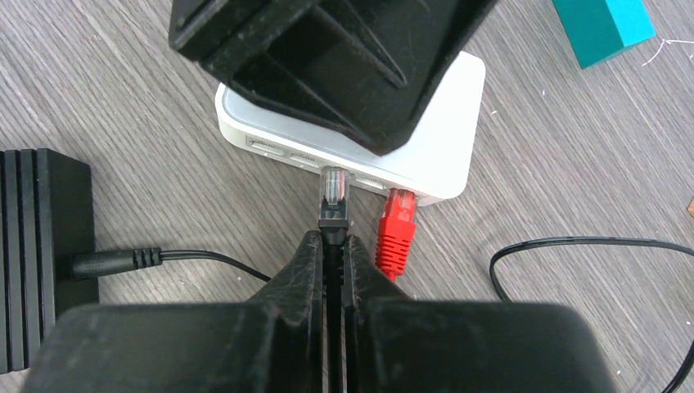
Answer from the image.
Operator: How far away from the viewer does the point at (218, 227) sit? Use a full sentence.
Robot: In camera coordinates, the point at (218, 227) has a depth of 143 mm.
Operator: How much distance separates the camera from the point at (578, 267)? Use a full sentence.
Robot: The depth at the point at (578, 267) is 186 mm.
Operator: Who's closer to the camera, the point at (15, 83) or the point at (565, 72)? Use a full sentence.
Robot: In the depth comparison of the point at (15, 83) and the point at (565, 72), the closer one is the point at (15, 83).
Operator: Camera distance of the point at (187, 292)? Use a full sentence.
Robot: The z-distance from the camera to the point at (187, 292) is 137 mm.
